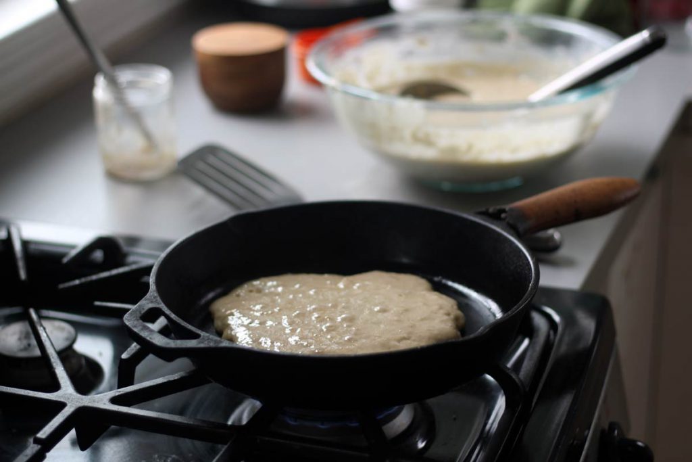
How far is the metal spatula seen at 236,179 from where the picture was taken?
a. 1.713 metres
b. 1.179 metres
b.

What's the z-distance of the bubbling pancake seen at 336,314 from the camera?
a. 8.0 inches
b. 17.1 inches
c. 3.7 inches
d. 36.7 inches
d.

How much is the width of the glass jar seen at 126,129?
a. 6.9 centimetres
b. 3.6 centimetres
a.

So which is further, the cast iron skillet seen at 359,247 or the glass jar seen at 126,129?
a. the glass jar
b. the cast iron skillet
a.

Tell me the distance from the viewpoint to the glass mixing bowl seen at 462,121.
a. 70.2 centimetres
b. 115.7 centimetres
b.

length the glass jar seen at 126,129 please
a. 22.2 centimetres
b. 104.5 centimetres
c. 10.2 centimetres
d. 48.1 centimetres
c.

